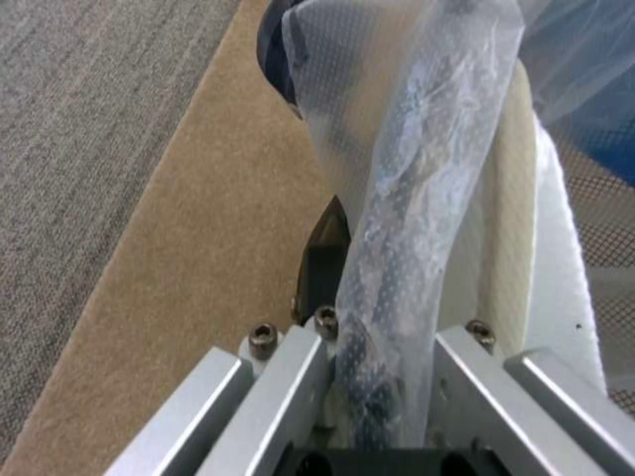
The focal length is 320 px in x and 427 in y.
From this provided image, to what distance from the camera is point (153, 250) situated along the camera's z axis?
1.384 feet

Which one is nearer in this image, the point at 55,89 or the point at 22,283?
the point at 22,283

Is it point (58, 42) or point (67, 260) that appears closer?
point (67, 260)

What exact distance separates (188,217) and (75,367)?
18.3 centimetres

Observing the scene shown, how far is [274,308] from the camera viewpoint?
0.428 meters

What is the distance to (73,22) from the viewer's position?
527mm

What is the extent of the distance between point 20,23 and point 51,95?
124 millimetres

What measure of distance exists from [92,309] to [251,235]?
0.202 m

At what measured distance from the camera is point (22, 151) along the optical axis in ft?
1.420

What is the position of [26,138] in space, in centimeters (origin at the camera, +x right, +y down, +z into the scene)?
(-40.1, -10.6, 44.0)

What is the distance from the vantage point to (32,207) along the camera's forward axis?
0.411 m

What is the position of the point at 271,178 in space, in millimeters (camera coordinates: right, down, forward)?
(-69, -72, 499)

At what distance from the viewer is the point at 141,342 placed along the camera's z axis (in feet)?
1.249

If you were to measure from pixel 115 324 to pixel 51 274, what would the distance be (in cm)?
9.6

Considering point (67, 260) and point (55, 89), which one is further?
point (55, 89)

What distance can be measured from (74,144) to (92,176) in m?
0.050

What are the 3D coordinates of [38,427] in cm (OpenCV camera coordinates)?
(-28.7, 14.5, 32.9)

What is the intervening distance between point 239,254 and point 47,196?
0.844 ft

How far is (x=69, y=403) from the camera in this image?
342 millimetres

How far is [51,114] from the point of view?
46.1 centimetres

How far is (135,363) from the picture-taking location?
1.215ft
